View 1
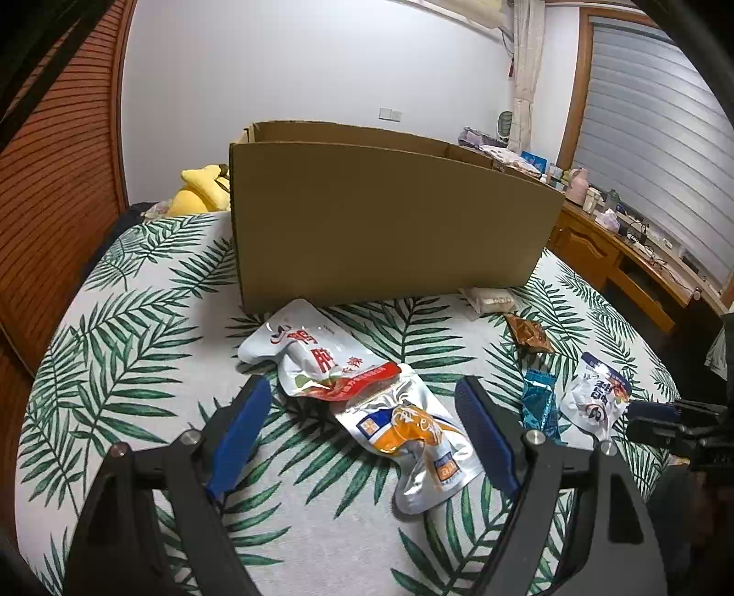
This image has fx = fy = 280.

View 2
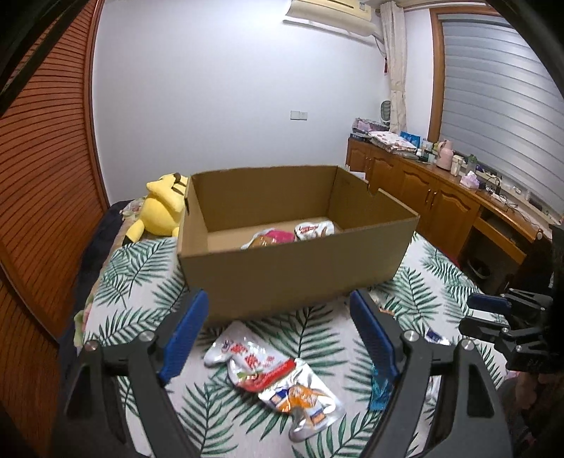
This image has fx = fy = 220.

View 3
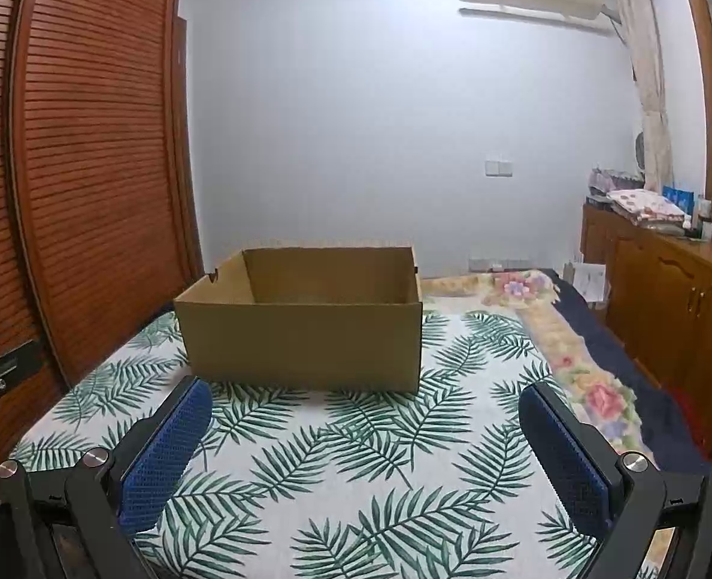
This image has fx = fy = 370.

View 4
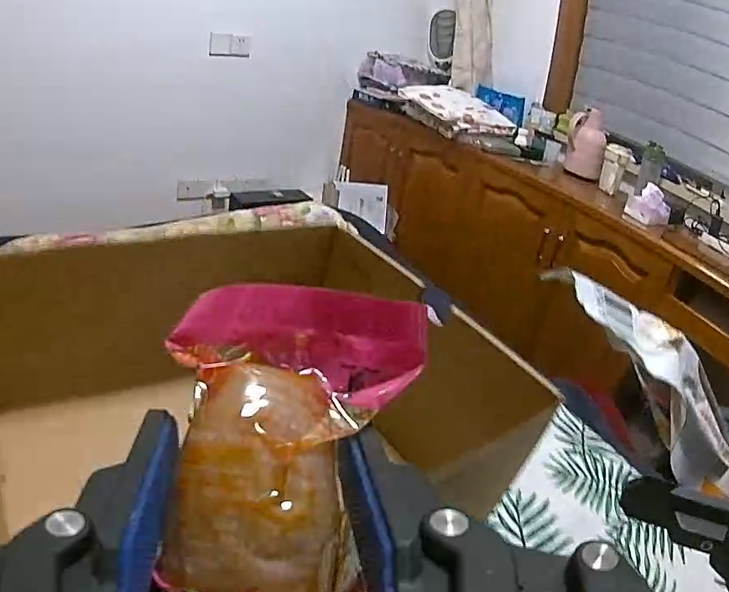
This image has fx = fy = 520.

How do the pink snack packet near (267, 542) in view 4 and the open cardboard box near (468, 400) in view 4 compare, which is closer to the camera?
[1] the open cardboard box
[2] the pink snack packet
2
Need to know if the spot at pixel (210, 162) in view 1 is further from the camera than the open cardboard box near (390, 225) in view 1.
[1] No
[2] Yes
2
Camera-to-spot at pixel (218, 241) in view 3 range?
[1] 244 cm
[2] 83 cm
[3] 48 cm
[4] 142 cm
1
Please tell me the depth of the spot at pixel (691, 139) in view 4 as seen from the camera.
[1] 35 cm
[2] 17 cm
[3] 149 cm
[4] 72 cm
3
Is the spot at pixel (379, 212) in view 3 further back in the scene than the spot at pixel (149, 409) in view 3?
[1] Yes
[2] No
1
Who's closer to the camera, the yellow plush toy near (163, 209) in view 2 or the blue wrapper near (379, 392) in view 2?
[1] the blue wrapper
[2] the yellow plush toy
1
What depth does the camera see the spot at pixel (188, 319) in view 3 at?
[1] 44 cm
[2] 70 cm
1
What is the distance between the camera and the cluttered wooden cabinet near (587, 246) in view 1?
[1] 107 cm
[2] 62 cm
1
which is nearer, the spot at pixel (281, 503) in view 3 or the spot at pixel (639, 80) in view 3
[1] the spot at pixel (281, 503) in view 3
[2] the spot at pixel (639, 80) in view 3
1
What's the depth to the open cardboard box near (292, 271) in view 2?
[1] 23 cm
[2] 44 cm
1
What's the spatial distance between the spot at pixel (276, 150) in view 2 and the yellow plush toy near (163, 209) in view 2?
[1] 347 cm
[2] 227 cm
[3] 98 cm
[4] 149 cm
4
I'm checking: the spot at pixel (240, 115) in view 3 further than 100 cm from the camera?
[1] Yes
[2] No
1
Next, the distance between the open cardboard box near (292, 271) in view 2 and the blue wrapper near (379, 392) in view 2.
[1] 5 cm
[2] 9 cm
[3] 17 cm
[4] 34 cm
3
